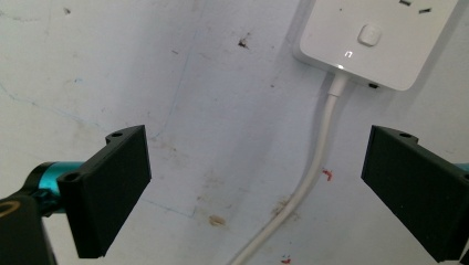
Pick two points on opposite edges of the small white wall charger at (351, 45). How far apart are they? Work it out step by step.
Physical size ≈ 9.3 cm
Edge pixels: (295, 45), (434, 45)
Apparent size = 434 − 295 = 139 px
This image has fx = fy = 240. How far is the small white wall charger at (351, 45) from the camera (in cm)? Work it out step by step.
Depth = focal length × physical size / apparent size = 240 × 9.3 / 139 = 16.1 cm
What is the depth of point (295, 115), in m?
0.21
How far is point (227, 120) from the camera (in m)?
0.21
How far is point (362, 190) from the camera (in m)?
0.21
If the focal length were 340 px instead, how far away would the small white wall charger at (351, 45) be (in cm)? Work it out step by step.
Depth = focal length × physical size / apparent size = 340 × 9.3 / 139 = 22.7 cm
